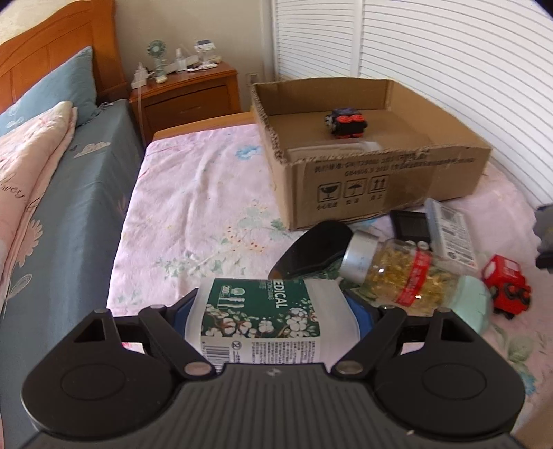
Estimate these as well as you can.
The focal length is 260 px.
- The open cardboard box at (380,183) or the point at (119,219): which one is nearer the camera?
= open cardboard box at (380,183)
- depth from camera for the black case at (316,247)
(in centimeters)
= 21.1
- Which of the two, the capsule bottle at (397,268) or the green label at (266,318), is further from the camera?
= capsule bottle
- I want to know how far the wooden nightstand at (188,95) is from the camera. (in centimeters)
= 92.5
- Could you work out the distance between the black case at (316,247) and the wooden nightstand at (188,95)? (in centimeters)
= 99.9
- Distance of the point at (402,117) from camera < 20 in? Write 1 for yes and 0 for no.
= 1
